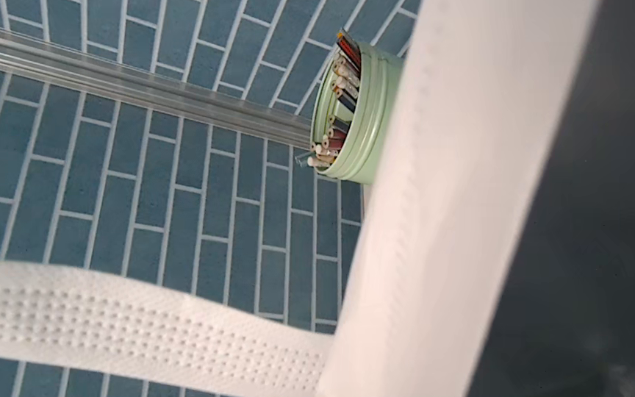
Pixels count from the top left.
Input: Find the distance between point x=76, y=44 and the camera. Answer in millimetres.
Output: 701 mm, roughly.
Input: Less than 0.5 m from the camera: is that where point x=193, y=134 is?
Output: no
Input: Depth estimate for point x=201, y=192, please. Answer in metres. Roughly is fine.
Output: Estimated at 0.72 m.
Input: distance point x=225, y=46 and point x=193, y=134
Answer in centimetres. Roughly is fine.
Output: About 13 cm.
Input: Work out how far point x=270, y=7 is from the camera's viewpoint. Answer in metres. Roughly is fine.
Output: Maybe 0.63 m.
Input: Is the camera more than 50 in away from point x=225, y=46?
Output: no
